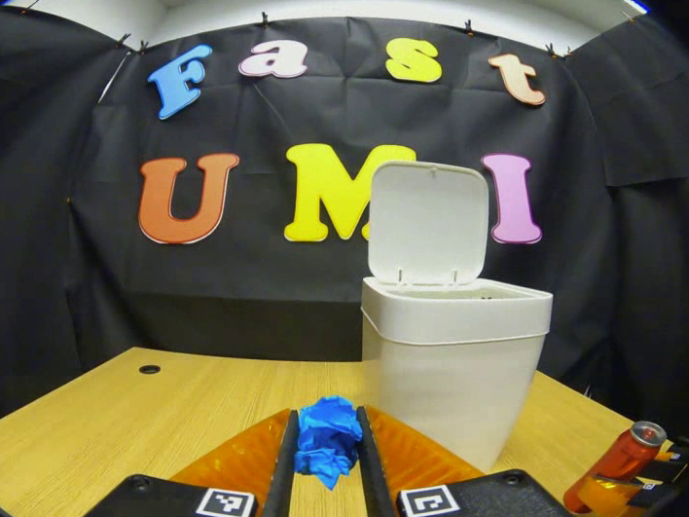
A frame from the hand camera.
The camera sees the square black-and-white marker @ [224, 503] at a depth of 2.0 inches.
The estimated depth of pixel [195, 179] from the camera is 29.2 inches.
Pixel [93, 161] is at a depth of 26.7 inches.
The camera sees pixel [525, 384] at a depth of 10.1 inches.
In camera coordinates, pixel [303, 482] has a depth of 10.9 inches.
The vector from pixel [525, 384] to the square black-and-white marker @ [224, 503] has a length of 12.1 inches.
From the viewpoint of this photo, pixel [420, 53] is 30.9 inches away.
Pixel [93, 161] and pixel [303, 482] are 41.5 inches apart.
